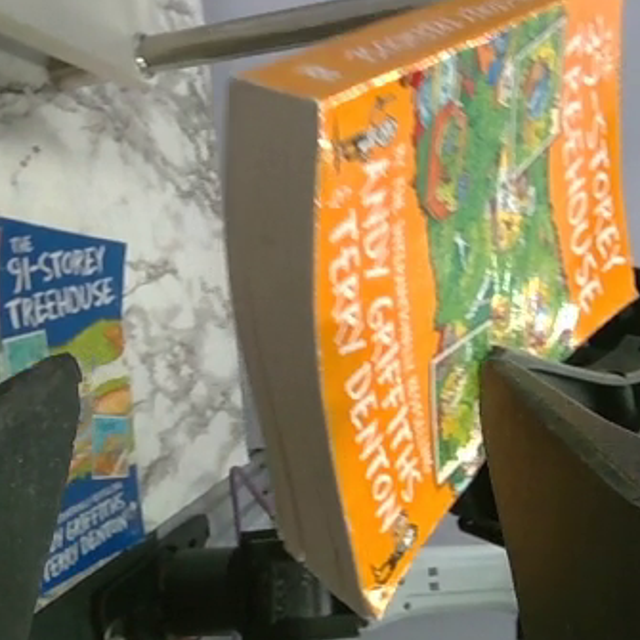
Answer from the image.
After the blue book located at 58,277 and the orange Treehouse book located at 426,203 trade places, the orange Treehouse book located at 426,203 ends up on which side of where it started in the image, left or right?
left
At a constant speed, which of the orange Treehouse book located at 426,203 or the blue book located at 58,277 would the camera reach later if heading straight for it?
the blue book
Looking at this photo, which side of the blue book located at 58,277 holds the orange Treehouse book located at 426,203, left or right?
right
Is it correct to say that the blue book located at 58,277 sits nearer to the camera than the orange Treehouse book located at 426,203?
no
